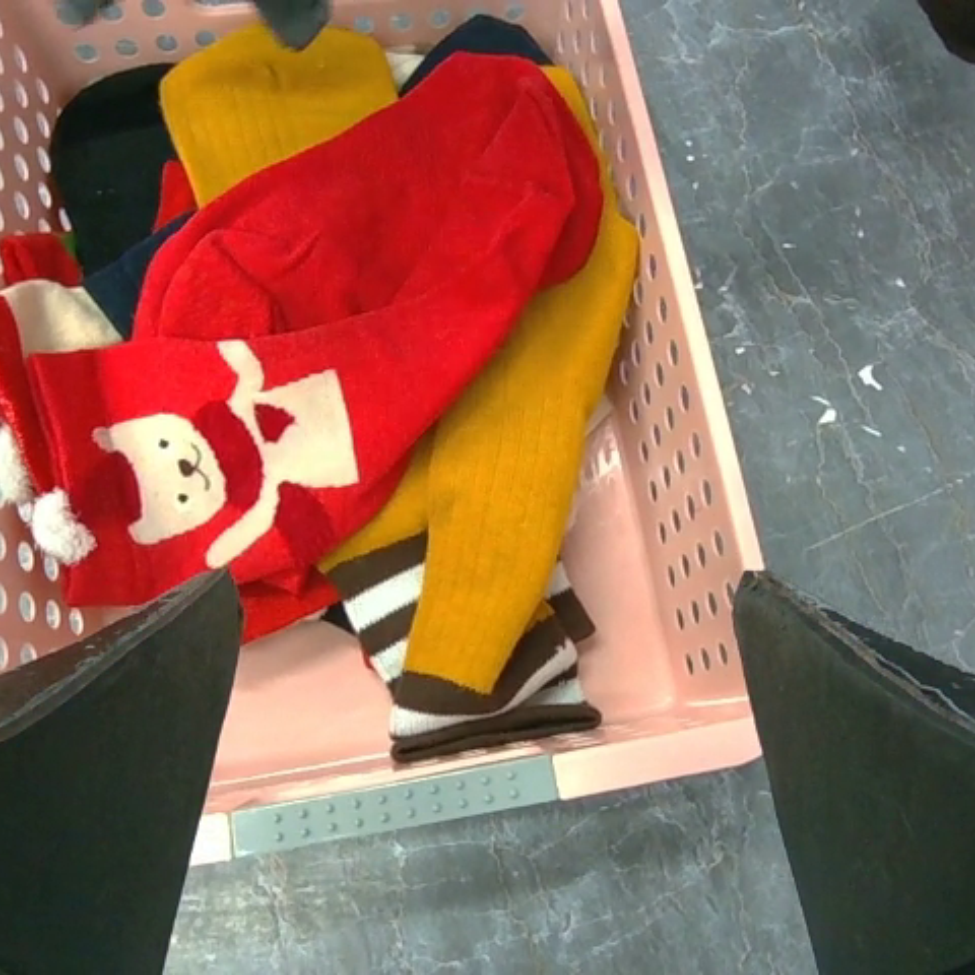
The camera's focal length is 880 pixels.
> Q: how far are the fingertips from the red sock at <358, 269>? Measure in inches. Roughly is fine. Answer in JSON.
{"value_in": 7}
